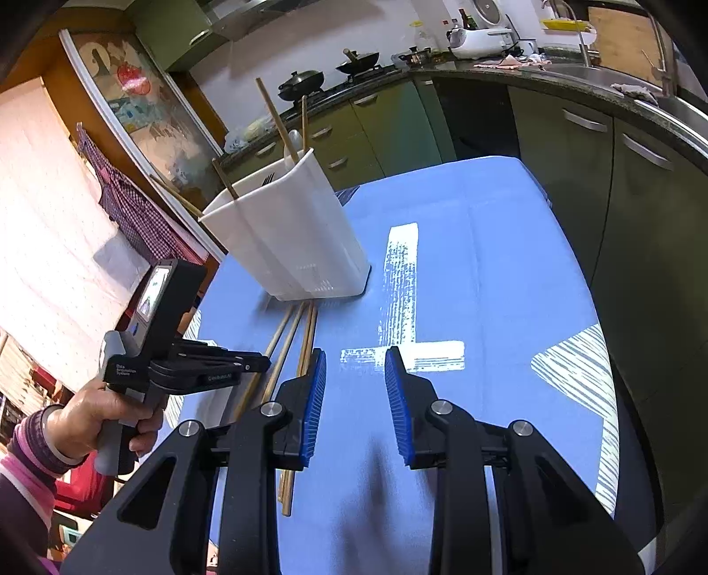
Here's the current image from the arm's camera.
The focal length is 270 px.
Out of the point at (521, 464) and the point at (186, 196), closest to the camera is the point at (521, 464).
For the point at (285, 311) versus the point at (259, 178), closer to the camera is the point at (259, 178).
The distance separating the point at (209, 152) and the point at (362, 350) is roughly 69.5 inches.
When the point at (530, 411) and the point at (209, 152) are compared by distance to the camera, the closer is the point at (530, 411).
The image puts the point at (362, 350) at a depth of 10.2 inches.
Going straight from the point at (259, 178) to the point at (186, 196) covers 45.1 inches.
